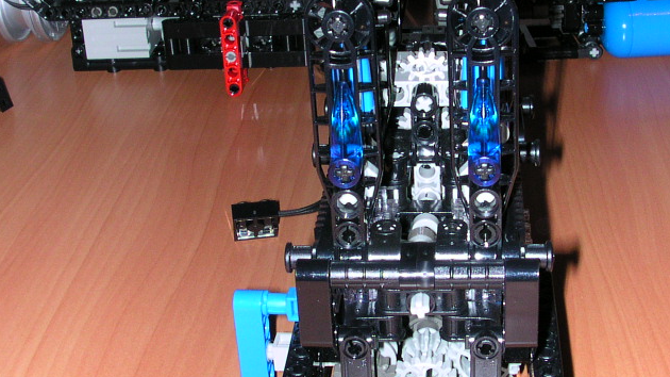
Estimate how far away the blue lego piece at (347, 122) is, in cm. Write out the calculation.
Edge pixels: (346, 73), (343, 189)
Physical span ≈ 2.7 cm
Span in pixels = √((346 - 343)² + (189 - 73)²) = 116 px
Focal length ≈ 1160 px
Depth = focal length · physical span / span in pixels = 1160 · 2.7 / 116 = 27.0 cm
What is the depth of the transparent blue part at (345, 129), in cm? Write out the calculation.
Edge pixels: (346, 74), (344, 189)
Physical span ≈ 2.7 cm
Span in pixels = √((346 - 344)² + (189 - 74)²) = 115 px
Depth = focal length · physical span / span in pixels = 1160 · 2.7 / 115 = 27.2 cm
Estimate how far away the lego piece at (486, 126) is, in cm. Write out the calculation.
Edge pixels: (484, 64), (483, 187)
Physical span ≈ 2.8 cm
Span in pixels = √((484 - 483)² + (187 - 64)²) = 123 px
Depth = focal length · physical span / span in pixels = 1160 · 2.8 / 123 = 26.4 cm
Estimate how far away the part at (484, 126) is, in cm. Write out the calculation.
Edge pixels: (487, 66), (487, 187)
Physical span ≈ 2.8 cm
Span in pixels = 187 - 66 = 121 px
Depth = focal length · physical span / span in pixels = 1160 · 2.8 / 121 = 26.8 cm
